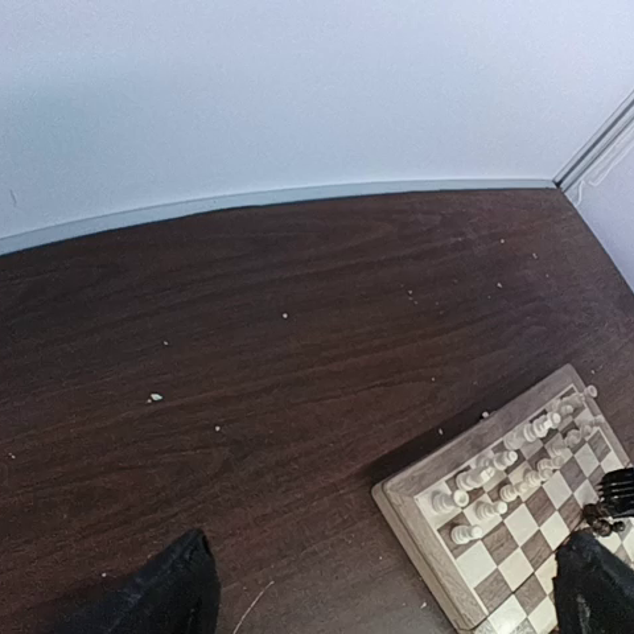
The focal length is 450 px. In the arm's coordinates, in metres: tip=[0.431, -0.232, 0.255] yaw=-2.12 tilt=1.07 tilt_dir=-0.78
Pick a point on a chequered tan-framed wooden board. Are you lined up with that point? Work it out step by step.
Chequered tan-framed wooden board: at (490, 584)
Spot straight below the gripper: (256, 578)
Gap right in the picture ≈ 0.186 m
Gap up in the picture ≈ -0.001 m
Picture right, in the arm's axes = (cos(yaw), sin(yaw)) = (cos(-2.12), sin(-2.12)) = (-0.522, -0.853)
Picture up, in the arm's axes = (-sin(yaw), cos(yaw)) = (0.853, -0.522)
Move = gap right · picture right + gap up · picture up = 0.186 · (-0.522, -0.853) + (-0.001) · (0.853, -0.522) = (-0.098, -0.158) m
New position = tip + move = (0.431, -0.232) + (-0.098, -0.158) = (0.333, -0.390) m
Distance to move = √((-0.098)² + (-0.158)²) = 0.186 m
Lined up (within 0.02 m)? 0.186 ≥ 0.02, so no
